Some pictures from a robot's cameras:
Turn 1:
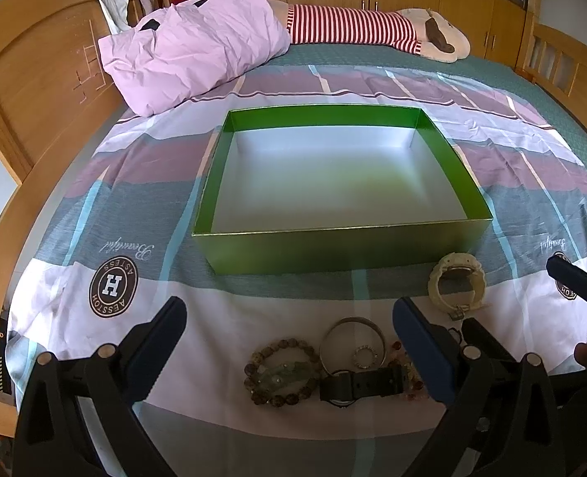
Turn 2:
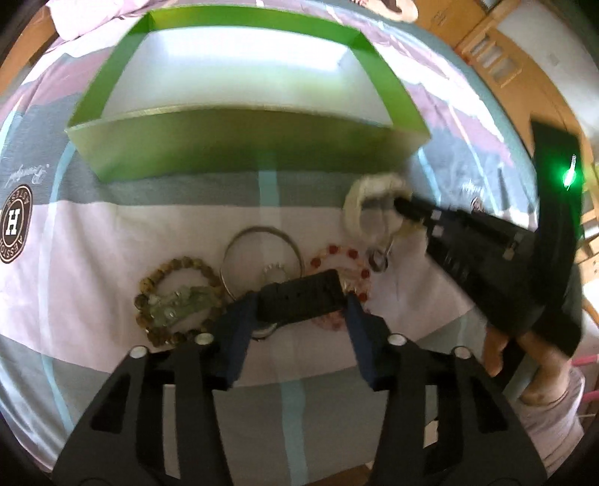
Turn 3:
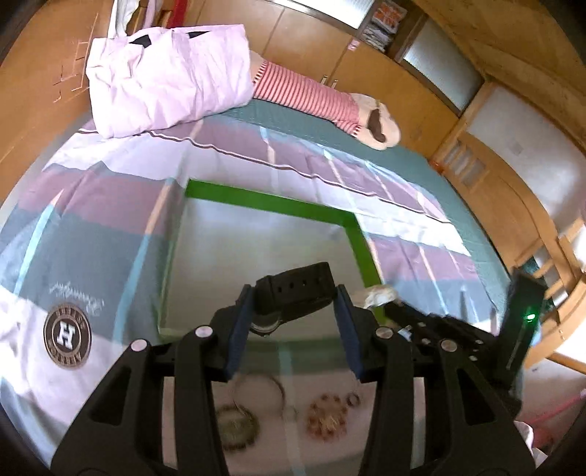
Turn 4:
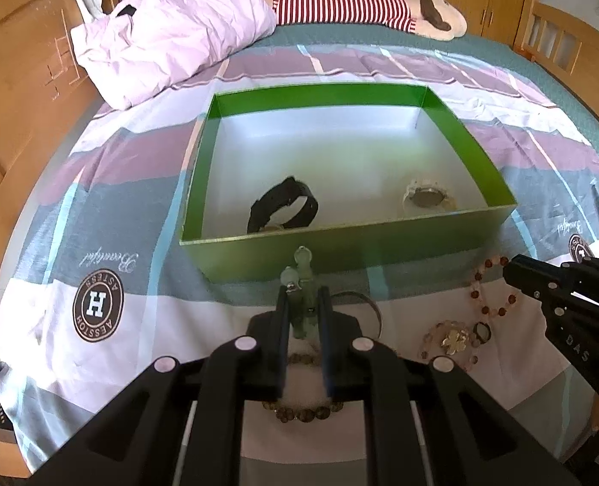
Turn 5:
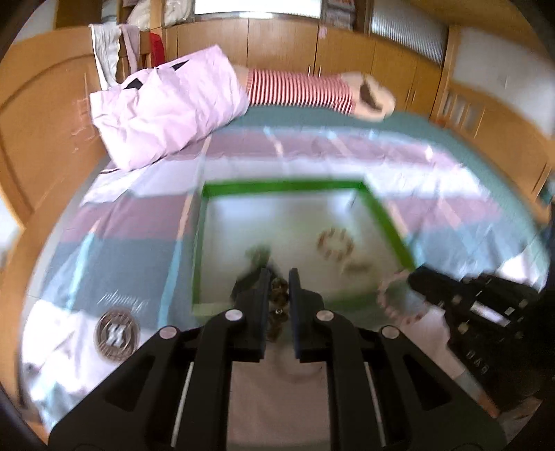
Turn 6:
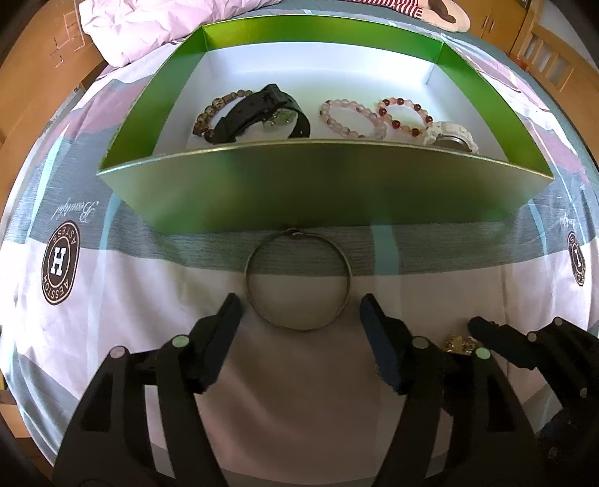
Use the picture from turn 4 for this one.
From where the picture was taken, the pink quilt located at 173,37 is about 38.8 cm away.
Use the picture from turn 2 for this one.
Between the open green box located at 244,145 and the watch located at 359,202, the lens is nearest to the open green box.
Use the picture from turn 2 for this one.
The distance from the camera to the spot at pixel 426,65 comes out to 44.4 cm.
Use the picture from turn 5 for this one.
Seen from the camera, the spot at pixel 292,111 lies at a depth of 83.1 cm.
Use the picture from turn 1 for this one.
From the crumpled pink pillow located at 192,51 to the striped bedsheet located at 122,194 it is 39.4 cm.
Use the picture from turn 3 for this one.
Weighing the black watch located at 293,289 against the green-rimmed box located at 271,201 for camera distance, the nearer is the black watch.
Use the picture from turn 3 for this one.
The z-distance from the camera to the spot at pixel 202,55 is 45.5 cm.
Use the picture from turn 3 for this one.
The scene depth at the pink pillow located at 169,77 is 37.9 cm.
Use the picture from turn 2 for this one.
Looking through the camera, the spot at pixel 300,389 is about 14.5 cm away.
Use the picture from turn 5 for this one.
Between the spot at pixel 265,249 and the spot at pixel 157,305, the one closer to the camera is the spot at pixel 157,305.
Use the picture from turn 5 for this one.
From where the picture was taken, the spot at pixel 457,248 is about 33.9 cm away.
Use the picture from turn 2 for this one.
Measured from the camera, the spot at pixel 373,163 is 20.1 cm away.
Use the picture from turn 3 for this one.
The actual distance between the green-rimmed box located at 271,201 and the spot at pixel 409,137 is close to 147.4 cm.
